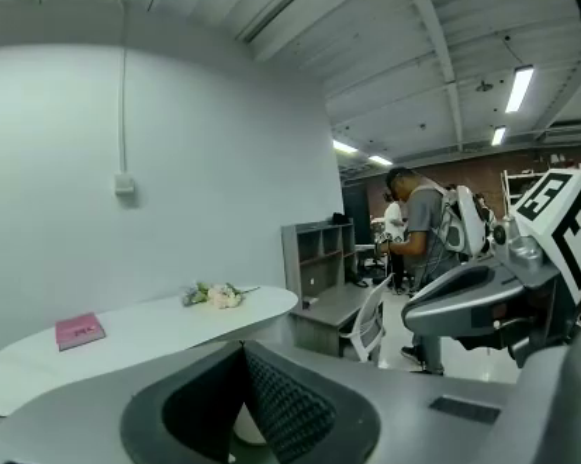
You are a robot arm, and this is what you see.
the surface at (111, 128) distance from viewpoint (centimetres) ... 74
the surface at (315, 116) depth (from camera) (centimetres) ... 210
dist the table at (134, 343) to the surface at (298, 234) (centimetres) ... 124
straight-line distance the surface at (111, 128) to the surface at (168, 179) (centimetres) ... 39
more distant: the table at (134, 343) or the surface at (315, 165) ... surface at (315, 165)
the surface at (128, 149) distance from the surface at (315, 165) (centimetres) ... 159
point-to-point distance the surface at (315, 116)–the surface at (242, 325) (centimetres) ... 215
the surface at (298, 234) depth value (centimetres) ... 155
